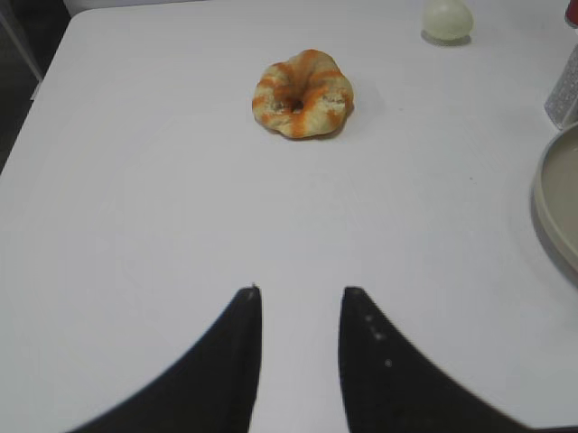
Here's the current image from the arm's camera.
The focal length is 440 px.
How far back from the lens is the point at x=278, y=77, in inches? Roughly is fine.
around 17 in
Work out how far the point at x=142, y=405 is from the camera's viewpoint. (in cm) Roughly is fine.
around 7 cm
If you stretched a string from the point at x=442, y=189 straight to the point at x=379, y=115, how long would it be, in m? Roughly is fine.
around 0.11 m
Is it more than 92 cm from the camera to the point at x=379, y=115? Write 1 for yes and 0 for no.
0
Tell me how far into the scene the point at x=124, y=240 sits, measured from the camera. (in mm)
around 371 mm
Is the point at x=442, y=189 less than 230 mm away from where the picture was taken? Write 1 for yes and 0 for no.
0
